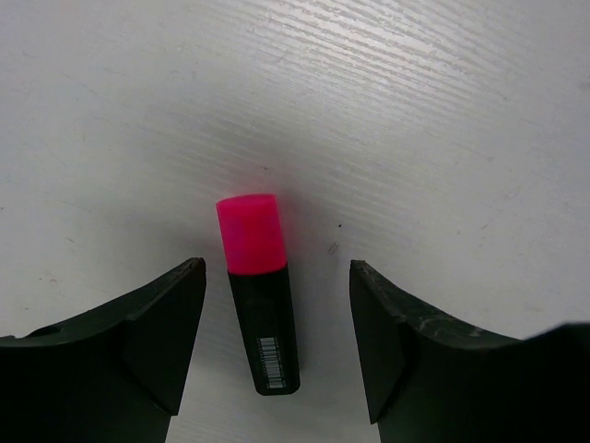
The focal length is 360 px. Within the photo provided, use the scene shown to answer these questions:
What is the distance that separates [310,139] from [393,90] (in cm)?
3.9

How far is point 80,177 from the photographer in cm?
16.4

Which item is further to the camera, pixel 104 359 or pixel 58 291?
pixel 58 291

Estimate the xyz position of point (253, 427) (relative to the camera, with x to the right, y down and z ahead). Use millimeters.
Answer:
(-20, 117, 208)

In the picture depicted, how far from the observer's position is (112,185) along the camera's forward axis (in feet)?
0.541

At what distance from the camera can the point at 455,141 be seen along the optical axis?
0.152 metres

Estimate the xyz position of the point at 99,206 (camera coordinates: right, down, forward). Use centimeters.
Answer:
(-8.8, -0.9, 16.8)

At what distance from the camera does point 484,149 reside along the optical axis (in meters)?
0.153

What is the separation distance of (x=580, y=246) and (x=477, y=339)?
0.140 m

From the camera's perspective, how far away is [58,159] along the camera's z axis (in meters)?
0.162

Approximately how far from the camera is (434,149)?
0.505 ft

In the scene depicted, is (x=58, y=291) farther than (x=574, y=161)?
Yes

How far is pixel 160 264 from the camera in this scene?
0.177 meters

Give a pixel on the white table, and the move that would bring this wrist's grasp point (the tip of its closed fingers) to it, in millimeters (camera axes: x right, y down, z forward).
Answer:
(442, 111), offset (69, -64, -1)

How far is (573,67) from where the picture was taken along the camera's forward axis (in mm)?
141

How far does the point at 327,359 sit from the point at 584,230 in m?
0.135

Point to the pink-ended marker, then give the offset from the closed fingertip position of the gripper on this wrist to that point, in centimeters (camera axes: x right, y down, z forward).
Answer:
(261, 309), offset (-0.7, 2.2, 1.6)

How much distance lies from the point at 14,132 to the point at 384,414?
0.605 ft

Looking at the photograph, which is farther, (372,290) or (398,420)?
(372,290)
